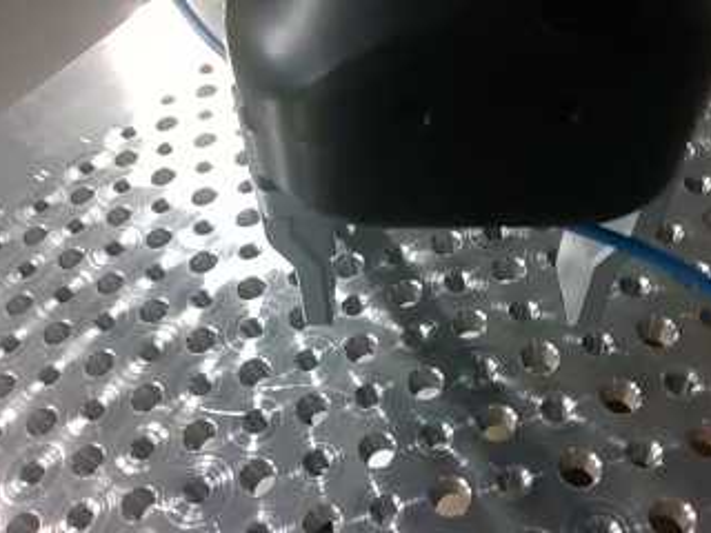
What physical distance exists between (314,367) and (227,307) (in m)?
0.034

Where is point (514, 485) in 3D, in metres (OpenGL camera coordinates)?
(0.034, -0.047, -0.143)

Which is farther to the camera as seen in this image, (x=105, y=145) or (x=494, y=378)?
(x=105, y=145)

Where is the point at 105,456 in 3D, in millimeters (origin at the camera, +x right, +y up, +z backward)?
(-61, -47, -170)

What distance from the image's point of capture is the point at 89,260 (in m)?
0.215

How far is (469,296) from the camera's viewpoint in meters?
0.176

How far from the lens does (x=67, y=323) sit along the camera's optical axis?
201mm

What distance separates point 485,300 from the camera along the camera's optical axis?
17.4cm

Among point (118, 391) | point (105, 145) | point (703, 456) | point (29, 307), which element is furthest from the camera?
point (105, 145)

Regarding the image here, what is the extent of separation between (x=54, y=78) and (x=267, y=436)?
19.8 cm

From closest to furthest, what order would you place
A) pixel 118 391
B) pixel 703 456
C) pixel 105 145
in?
pixel 703 456 → pixel 118 391 → pixel 105 145

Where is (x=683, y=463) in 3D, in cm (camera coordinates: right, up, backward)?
(6.9, -4.1, -13.8)

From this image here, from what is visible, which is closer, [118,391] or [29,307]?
[118,391]

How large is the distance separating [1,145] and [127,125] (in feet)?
0.166

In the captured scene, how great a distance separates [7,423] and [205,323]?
56 millimetres

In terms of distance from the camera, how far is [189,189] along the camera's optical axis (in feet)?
0.742

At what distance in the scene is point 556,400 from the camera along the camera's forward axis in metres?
0.153

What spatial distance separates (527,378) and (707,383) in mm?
40

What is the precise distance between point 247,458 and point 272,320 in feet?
0.129

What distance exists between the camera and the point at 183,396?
0.577ft

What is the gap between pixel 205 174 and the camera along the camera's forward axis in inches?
9.03

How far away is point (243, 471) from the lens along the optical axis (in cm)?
15.9

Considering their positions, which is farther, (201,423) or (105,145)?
(105,145)
